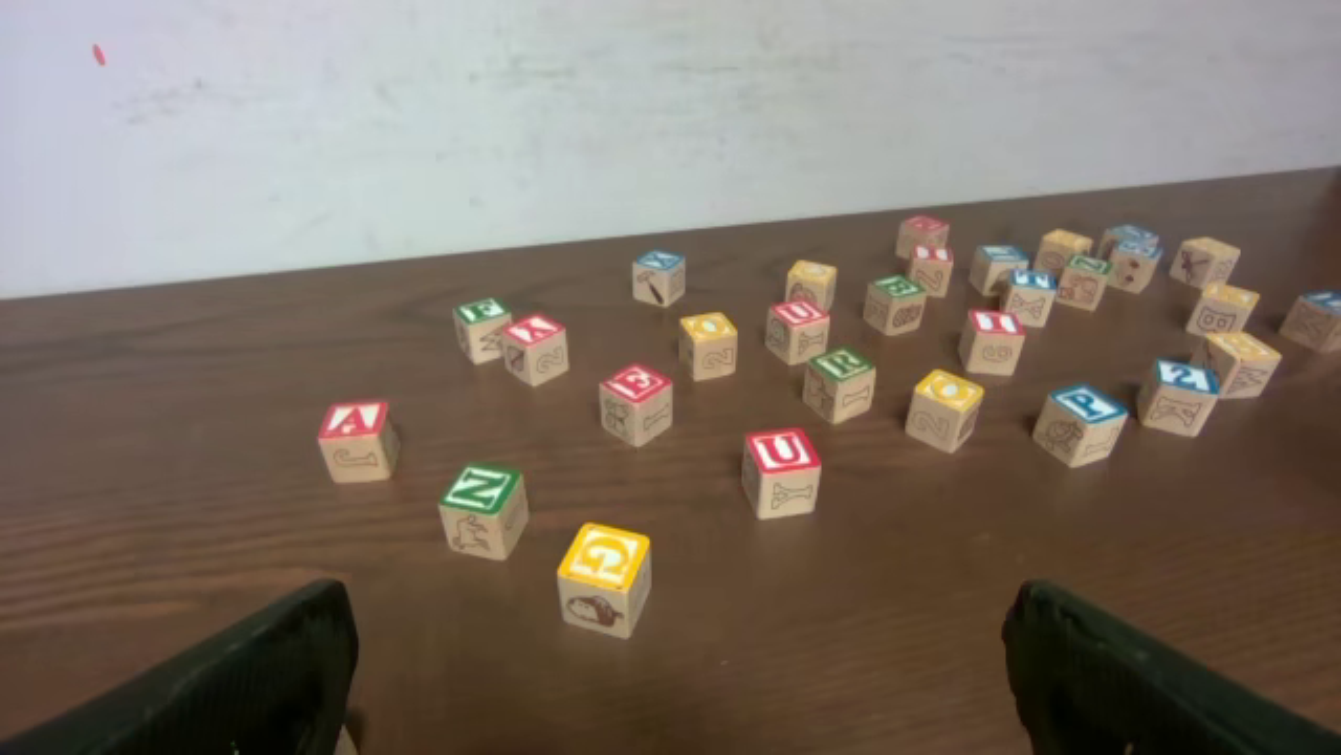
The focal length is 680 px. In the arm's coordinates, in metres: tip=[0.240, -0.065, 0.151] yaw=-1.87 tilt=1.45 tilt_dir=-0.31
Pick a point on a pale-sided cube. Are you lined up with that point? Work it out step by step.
Pale-sided cube: at (608, 563)
Where the gripper would land if lowered vertically: below the image
Error right in the image: about -0.023 m
Error up in the image: about 0.126 m
Image right, in the arm's axes = (cos(yaw), sin(yaw)) = (cos(-1.87), sin(-1.87)) = (-0.295, -0.956)
Image up, in the arm's axes = (-sin(yaw), cos(yaw)) = (0.956, -0.295)
Move = error right * image right + error up * image up = -0.023 * (-0.295, -0.956) + 0.126 * (0.956, -0.295) = (0.127, -0.015) m
Target = tip + move = (0.240, -0.065) + (0.127, -0.015) = (0.367, -0.080) m
Distance to move = sqrt(0.127^2 + (-0.015)^2) = 0.128 m
Lined up (within 0.02 m)? 0.128 >= 0.02, so no
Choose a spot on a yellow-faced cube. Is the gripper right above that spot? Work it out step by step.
Yellow-faced cube: at (948, 397)
Where the gripper would land if lowered vertically: below the image
Error right in the image: about 0.150 m
Error up in the image: about 0.239 m
Image right, in the arm's axes = (cos(yaw), sin(yaw)) = (cos(-1.87), sin(-1.87)) = (-0.295, -0.956)
Image up, in the arm's axes = (-sin(yaw), cos(yaw)) = (0.956, -0.295)
Move = error right * image right + error up * image up = 0.150 * (-0.295, -0.956) + 0.239 * (0.956, -0.295) = (0.184, -0.214) m
Target = tip + move = (0.240, -0.065) + (0.184, -0.214) = (0.424, -0.279) m
Distance to move = sqrt(0.184^2 + (-0.214)^2) = 0.282 m
Lined up (within 0.02 m)? 0.282 >= 0.02, so no
